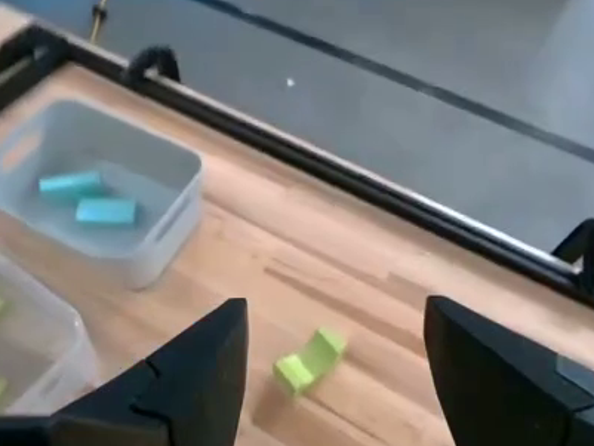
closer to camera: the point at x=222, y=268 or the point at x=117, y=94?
the point at x=222, y=268
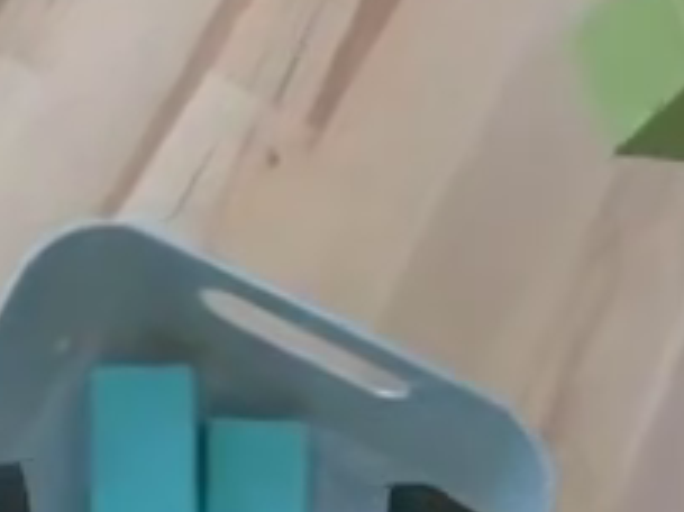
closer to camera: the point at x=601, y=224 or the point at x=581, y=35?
the point at x=581, y=35
